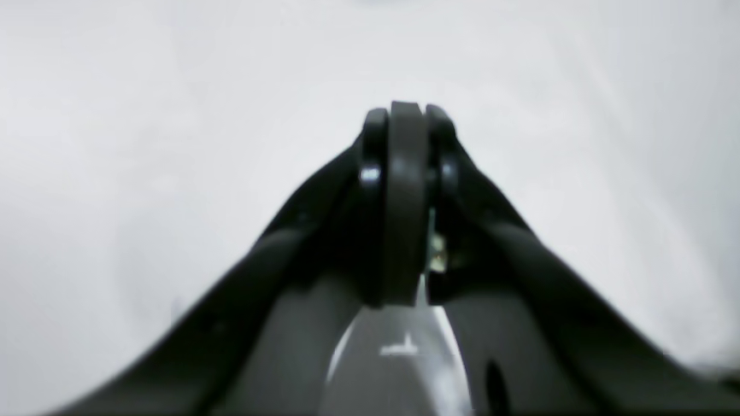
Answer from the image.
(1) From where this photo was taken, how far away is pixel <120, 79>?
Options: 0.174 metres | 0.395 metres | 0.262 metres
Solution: 0.262 metres
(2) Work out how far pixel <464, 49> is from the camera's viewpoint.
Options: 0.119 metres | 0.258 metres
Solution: 0.258 metres
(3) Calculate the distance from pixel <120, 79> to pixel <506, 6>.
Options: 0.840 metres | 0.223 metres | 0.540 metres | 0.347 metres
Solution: 0.223 metres
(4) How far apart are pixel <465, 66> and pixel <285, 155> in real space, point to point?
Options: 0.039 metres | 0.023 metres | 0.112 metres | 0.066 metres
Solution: 0.112 metres
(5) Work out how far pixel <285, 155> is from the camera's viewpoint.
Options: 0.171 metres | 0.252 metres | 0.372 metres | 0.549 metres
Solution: 0.252 metres
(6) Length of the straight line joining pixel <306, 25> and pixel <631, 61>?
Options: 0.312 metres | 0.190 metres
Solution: 0.190 metres
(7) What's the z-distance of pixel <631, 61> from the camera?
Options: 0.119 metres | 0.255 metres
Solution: 0.255 metres
